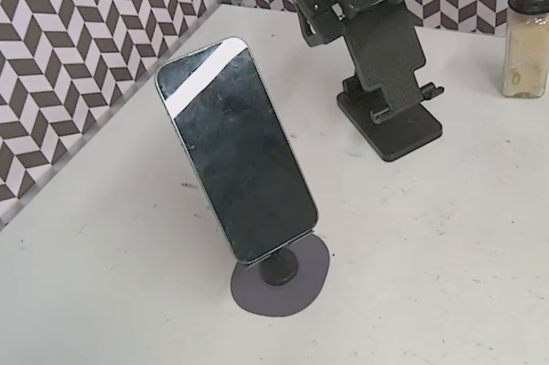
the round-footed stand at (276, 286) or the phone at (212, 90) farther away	round-footed stand
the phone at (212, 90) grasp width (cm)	7.0
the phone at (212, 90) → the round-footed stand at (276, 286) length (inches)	6.4
